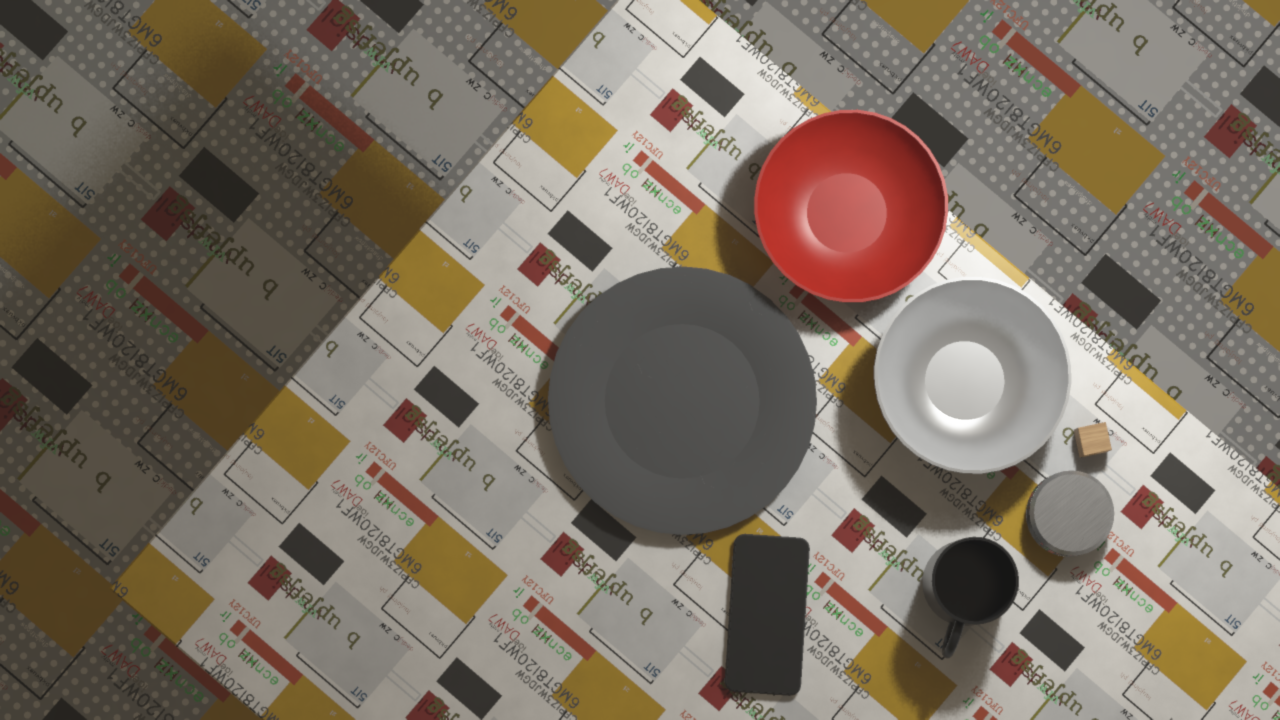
Please give distance of the block at <1092, 439> from the bowl at <972, 375>.
Answer:
0.14 m.
Please give distance of pixel <333, 410> from pixel <843, 99>.
Answer:
1.01 m.
Please give distance of pixel <1083, 313> from the can at <1070, 513>.
Answer:
0.80 m.
Please give distance of pixel <954, 403> from the plate at <682, 400>.
Answer:
0.27 m.
Please give distance of pixel <754, 392> from pixel <633, 515>.
Answer:
0.17 m.
How far away from the viewer does the block at <1092, 439> sit?
Answer:
3.53 m.
